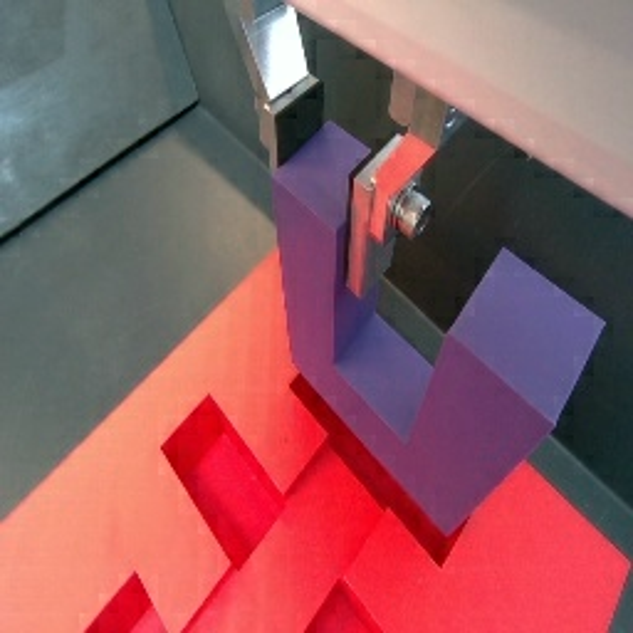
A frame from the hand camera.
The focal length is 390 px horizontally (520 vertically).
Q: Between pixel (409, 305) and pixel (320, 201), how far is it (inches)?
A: ~7.7 in
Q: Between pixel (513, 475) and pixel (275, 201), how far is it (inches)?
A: ~6.3 in
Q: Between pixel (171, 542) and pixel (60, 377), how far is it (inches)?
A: ~6.4 in
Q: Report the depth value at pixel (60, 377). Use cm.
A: I'd say 28.7 cm.
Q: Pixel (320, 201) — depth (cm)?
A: Somewhere near 13.0 cm.
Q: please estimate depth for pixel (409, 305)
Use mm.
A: Looks like 308 mm.
